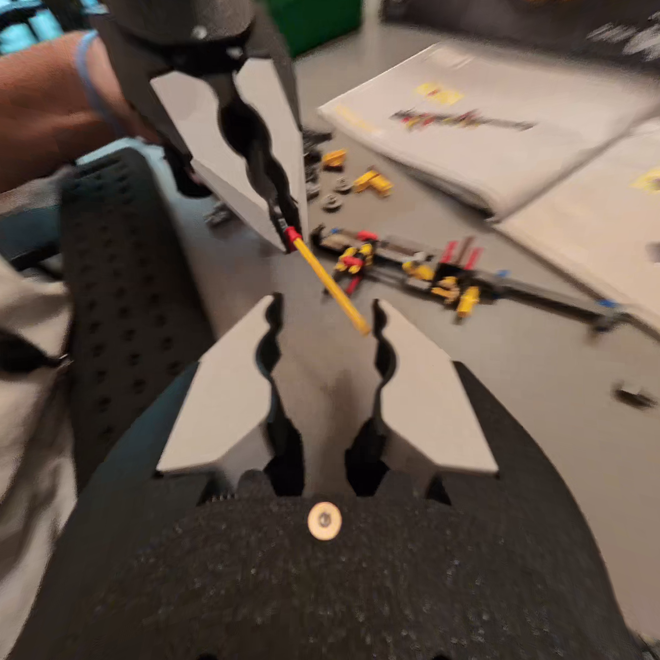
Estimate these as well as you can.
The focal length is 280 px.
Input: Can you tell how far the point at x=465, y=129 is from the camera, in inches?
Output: 10.8 inches
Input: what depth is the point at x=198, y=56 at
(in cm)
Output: 14.6 centimetres
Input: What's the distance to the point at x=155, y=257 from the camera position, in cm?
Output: 23.4 centimetres
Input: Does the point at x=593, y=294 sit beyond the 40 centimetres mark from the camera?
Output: no
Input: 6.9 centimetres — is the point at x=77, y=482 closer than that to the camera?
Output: no
